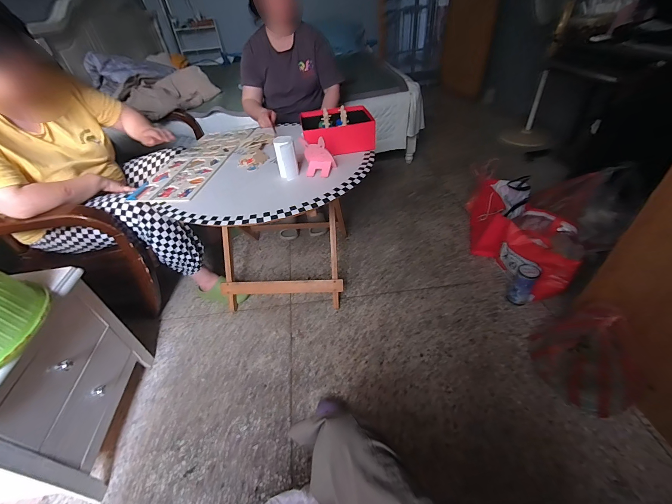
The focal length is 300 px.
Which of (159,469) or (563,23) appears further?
(563,23)

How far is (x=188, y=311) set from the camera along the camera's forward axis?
1.29m

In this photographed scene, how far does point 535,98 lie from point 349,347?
2.37 meters

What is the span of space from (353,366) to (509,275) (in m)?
0.79

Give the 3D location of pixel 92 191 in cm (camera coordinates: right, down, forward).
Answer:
(-84.0, -20.7, 102.5)

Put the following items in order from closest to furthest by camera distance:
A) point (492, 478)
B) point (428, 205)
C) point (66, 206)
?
point (492, 478) < point (66, 206) < point (428, 205)

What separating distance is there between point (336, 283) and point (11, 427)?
92.9 cm

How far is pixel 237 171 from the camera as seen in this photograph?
3.321 feet

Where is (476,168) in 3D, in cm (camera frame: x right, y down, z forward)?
(83.3, -49.2, 175.8)

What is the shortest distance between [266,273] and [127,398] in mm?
695

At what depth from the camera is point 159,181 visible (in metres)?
1.00

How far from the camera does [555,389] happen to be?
954 millimetres

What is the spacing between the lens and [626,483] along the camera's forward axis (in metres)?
0.78

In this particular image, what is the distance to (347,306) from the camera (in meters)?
1.25

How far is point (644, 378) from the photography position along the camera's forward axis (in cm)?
84.9

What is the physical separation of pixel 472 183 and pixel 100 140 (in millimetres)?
1817

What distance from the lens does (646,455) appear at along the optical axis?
0.82m

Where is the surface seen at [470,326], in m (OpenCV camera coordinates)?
(0.519, 0.287, 1.144)

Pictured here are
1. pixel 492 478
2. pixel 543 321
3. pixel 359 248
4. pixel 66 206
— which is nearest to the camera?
pixel 492 478

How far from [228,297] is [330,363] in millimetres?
513

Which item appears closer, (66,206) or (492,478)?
(492,478)

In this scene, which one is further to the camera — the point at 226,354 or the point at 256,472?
the point at 226,354

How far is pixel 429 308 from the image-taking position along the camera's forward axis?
1246mm
